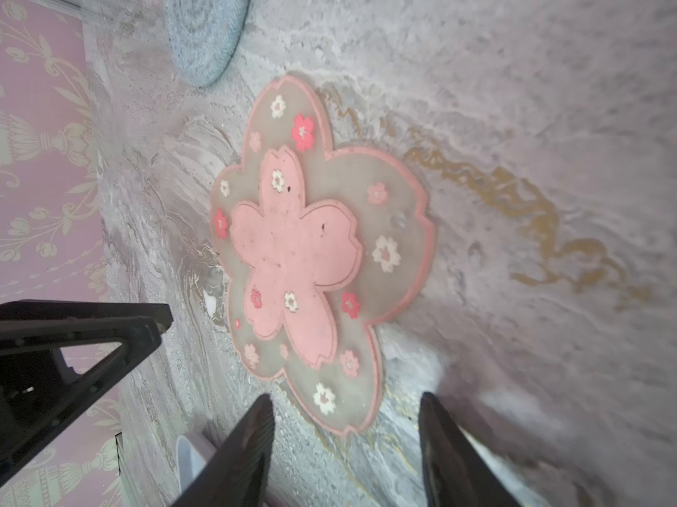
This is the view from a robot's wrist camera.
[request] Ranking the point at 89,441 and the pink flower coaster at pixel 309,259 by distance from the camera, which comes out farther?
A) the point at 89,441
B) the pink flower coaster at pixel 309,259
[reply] A
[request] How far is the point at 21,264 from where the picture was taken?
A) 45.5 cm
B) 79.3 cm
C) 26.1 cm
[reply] A
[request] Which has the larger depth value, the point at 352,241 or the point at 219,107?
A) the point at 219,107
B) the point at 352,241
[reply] A
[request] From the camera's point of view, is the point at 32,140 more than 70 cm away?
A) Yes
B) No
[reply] B
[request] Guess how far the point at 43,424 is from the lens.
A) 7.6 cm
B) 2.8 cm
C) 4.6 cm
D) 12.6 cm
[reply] D
